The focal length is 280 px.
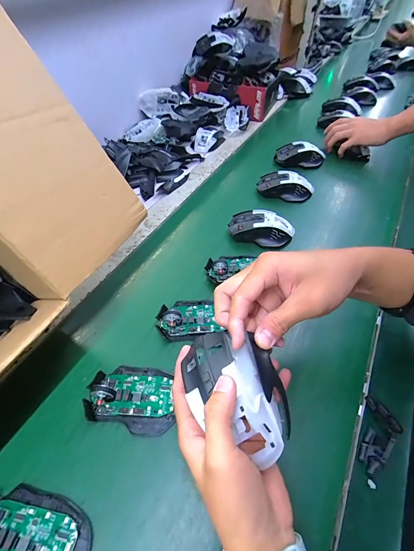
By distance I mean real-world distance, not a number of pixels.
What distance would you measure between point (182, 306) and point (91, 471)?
0.722 ft

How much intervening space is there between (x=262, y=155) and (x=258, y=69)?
305 millimetres

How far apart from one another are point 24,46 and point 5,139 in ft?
0.388

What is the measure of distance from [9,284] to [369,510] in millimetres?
455

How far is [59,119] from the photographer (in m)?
0.327

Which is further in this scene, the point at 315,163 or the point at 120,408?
the point at 315,163

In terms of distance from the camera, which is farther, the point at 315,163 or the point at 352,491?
the point at 315,163

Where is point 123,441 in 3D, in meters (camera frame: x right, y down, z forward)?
(-0.094, 0.187, 0.313)

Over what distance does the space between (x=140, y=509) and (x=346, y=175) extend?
0.736 m

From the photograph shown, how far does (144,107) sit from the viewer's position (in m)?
0.791

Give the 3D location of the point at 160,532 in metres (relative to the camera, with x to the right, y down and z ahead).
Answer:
(-0.043, 0.241, 0.261)

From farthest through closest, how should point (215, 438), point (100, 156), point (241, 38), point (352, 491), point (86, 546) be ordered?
point (241, 38), point (100, 156), point (352, 491), point (86, 546), point (215, 438)

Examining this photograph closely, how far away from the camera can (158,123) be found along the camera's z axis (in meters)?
0.780

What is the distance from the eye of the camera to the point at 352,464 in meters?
0.293

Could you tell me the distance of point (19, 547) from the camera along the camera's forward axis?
24.9cm

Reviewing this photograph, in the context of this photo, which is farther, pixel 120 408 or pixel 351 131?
pixel 351 131

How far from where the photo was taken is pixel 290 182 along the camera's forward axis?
58.0 cm

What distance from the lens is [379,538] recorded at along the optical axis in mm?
256

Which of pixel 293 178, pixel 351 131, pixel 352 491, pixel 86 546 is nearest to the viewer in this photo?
pixel 86 546

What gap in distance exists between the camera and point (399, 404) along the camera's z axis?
0.326 m

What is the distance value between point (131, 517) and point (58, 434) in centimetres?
11.9

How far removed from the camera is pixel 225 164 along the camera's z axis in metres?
0.715

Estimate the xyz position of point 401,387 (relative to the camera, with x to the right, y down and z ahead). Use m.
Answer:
(0.235, 0.136, 0.338)
